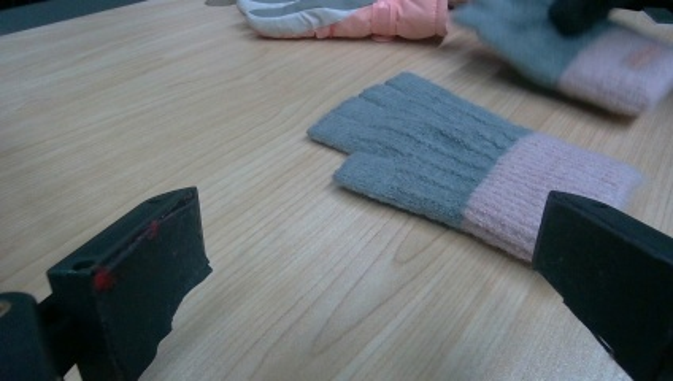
camera to the spot at pixel 280,70 distance pls
1) 55.4 cm
2) 28.2 cm

2) 28.2 cm

Estimate the camera's range to the spot at pixel 361,361.
1) 2.5 cm
2) 5.4 cm
3) 11.8 cm

3) 11.8 cm

If I'm looking through this camera, how far away is the spot at pixel 292,332?
1) 7.8 cm
2) 12.6 cm

2) 12.6 cm

Say which is nearer to the lens: the spot at pixel 443,132 or the spot at pixel 69,346.
1) the spot at pixel 443,132
2) the spot at pixel 69,346

2) the spot at pixel 69,346

Where along the depth axis is the spot at pixel 23,288, counting from the camera?
1) 8.8 cm
2) 14.1 cm

2) 14.1 cm

How far apart, point to point, are the spot at pixel 608,218 and the spot at pixel 443,132?
1) 20.7 cm
2) 33.6 cm
3) 12.8 cm

3) 12.8 cm

